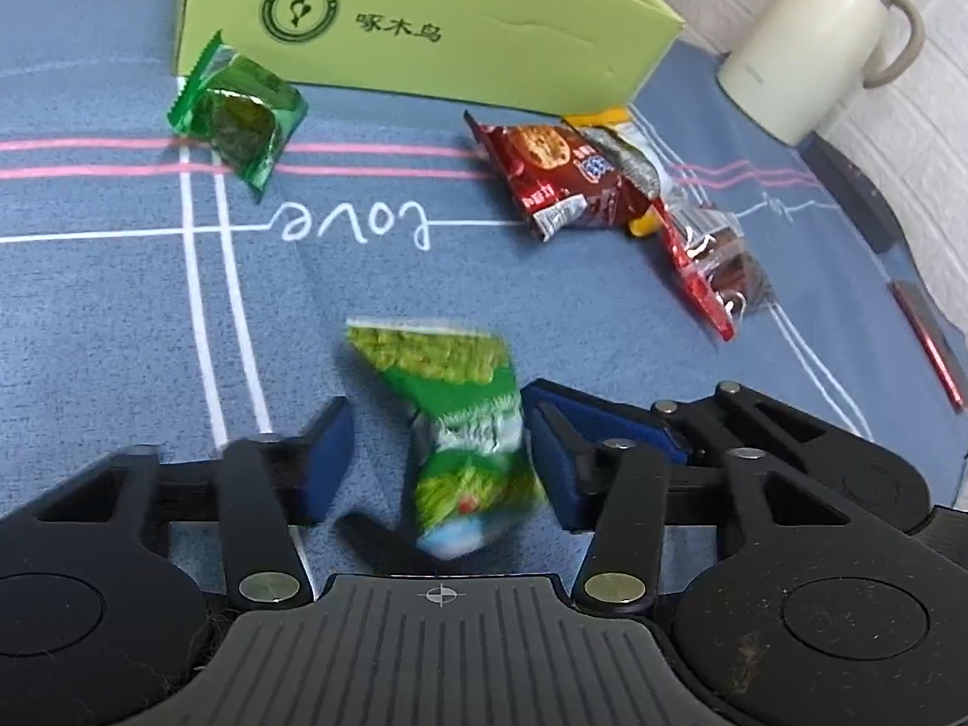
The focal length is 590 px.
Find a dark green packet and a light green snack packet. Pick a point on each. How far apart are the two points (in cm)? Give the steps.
Dark green packet: pixel (241, 117), depth ≈ 19.7 cm
Light green snack packet: pixel (461, 440), depth ≈ 13.9 cm
Offset across the image ≈ 12.5 cm
Depth offset = 19.7 - 13.9 = 5.8 cm
Straight-line distance = √(offset across the image² + depth offset²) = √(12.5² + 5.8²) = 13.8 cm
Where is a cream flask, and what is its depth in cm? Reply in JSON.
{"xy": [815, 31], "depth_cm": 49.0}
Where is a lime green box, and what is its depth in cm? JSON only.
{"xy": [437, 23], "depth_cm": 26.6}
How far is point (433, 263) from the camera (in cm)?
22.7
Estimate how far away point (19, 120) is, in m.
0.179
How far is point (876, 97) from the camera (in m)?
0.542
